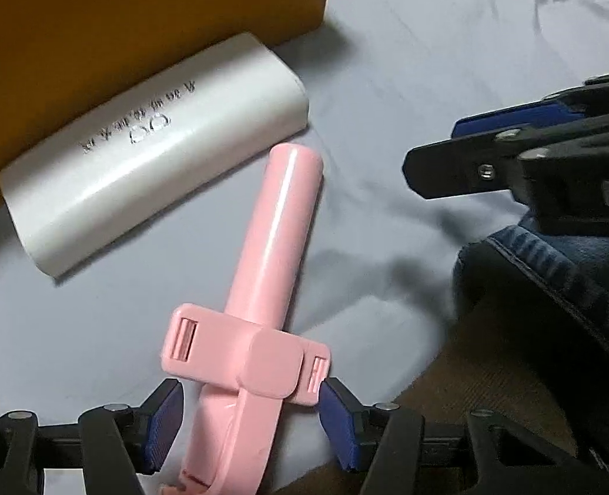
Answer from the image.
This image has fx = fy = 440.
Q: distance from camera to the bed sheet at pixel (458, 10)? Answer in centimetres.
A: 26.3 centimetres
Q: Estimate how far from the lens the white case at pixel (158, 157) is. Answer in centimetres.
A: 18.3 centimetres
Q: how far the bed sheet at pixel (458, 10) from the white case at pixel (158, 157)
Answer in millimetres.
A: 230 millimetres
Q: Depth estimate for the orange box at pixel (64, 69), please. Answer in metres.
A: 0.161 metres
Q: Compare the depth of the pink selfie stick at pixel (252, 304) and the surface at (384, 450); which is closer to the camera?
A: the surface at (384, 450)
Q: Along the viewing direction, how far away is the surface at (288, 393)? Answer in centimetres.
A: 14.4 centimetres
